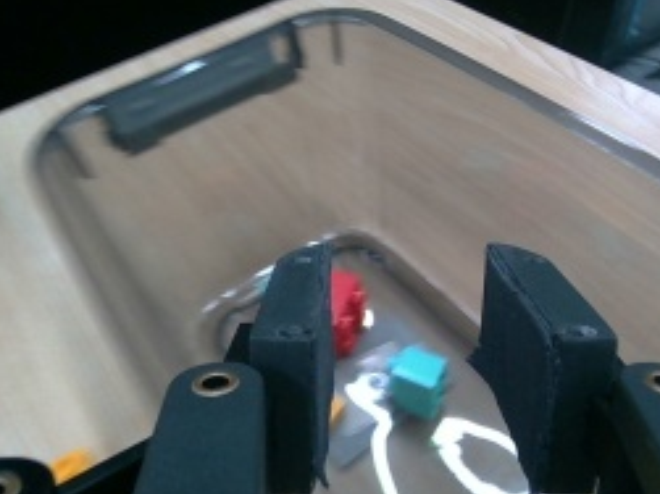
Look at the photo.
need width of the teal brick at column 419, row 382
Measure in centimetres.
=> 2.3 cm
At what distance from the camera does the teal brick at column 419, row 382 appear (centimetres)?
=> 23.8 cm
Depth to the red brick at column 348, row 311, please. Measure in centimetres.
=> 27.6 cm
